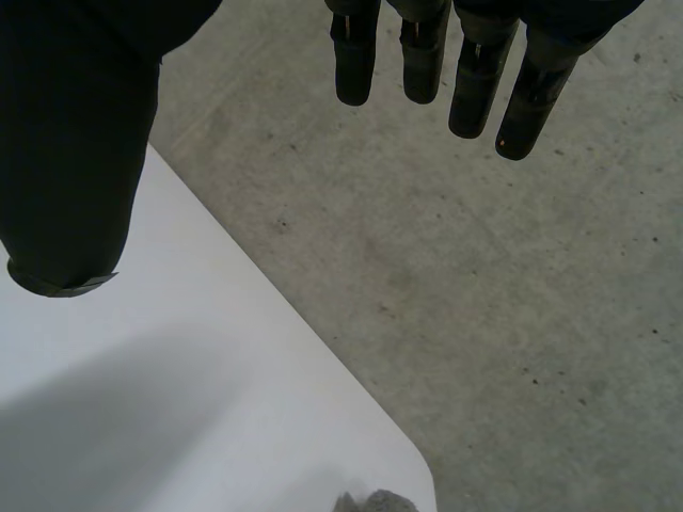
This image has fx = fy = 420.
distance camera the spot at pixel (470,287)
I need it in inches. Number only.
24.7
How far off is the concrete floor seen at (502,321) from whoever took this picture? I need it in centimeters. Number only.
62.7
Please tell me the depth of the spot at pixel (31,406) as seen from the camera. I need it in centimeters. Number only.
23.3
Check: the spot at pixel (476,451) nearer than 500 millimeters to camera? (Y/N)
N
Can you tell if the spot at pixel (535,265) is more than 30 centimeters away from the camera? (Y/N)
Y
